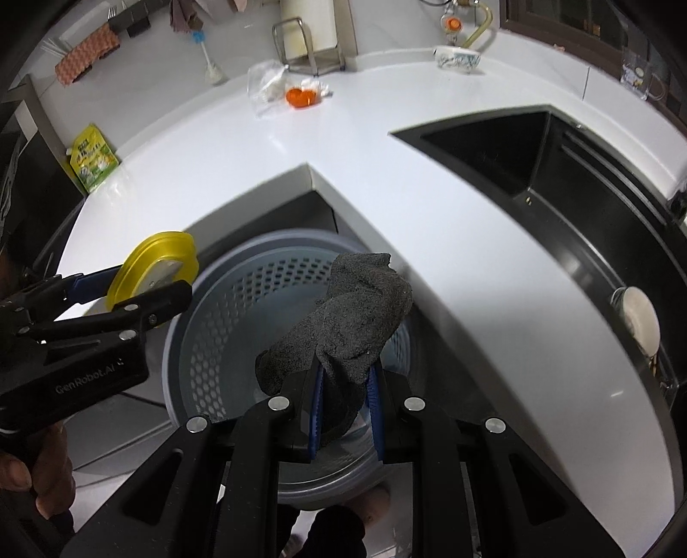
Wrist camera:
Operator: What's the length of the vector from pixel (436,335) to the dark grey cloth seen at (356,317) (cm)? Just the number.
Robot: 11
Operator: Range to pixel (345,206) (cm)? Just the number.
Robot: 21
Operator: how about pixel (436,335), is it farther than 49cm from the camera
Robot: No.
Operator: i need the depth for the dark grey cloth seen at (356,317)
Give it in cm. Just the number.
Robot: 11
